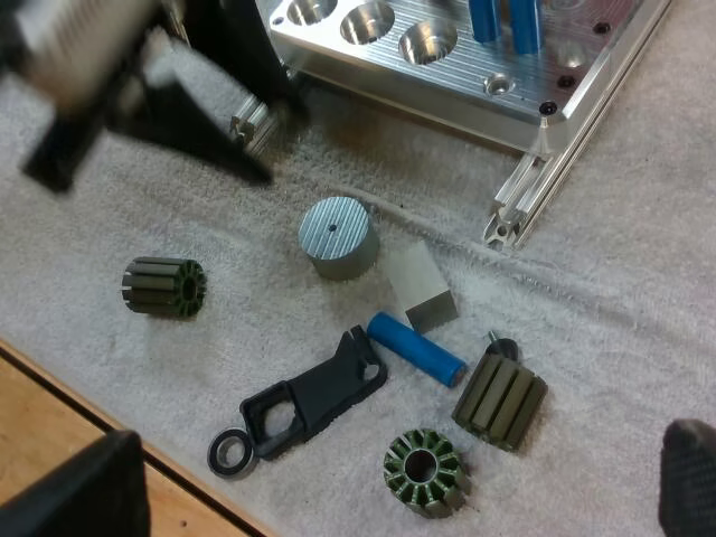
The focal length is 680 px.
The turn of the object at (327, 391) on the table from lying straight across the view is 31°.
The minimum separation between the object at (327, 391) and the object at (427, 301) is 0.028 meters.
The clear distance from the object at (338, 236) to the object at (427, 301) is 0.029 meters.
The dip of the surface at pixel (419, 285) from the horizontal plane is 1°.
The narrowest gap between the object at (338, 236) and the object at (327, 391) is 0.041 meters.
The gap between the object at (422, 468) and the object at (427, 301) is 0.069 meters.
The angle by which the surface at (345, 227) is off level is 1°.
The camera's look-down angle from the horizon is 57°.
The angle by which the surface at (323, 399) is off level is 3°.
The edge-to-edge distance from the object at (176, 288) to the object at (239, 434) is 0.088 meters.
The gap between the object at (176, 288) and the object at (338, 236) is 0.077 meters.
